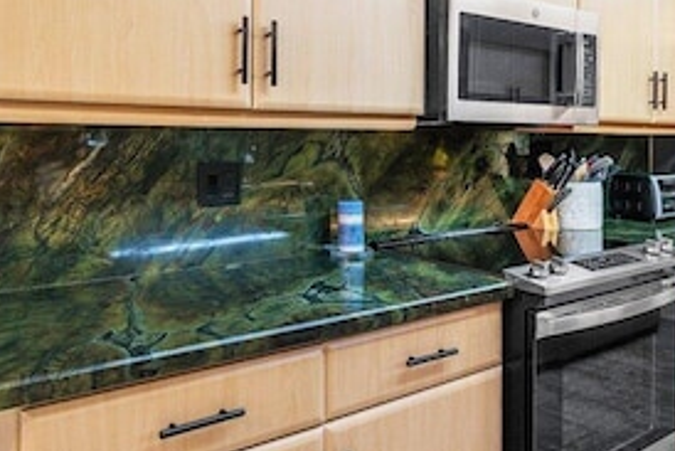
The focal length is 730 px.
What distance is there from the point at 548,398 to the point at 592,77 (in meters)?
1.17

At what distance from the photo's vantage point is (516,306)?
1900mm

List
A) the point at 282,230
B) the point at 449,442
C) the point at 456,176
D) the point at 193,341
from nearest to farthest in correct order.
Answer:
1. the point at 193,341
2. the point at 449,442
3. the point at 282,230
4. the point at 456,176

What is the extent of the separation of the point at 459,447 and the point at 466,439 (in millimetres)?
28

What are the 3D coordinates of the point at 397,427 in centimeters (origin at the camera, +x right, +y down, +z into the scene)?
(14, 45, 173)

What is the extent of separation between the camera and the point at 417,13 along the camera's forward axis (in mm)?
2093

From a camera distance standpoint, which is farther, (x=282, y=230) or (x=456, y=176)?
(x=456, y=176)

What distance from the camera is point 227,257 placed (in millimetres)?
2136

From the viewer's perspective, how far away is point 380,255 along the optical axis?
7.52 feet

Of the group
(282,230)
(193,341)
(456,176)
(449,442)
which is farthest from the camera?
(456,176)

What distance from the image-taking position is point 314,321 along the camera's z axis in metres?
1.53

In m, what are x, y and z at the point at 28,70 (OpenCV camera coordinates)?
(-0.62, -0.32, 1.48)

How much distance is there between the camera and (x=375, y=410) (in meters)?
1.69

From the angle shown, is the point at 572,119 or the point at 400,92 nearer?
the point at 400,92

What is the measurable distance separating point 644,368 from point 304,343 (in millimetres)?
1252

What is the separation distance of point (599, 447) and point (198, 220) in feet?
4.25

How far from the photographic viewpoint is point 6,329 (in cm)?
151

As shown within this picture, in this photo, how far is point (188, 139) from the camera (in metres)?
2.04

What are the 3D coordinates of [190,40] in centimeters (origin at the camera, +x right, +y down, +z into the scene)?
(-34, -43, 167)

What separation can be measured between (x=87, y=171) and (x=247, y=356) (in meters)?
0.74

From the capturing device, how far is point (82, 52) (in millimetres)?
1534

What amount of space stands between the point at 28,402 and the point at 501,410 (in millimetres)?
1181

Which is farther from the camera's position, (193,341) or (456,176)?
(456,176)
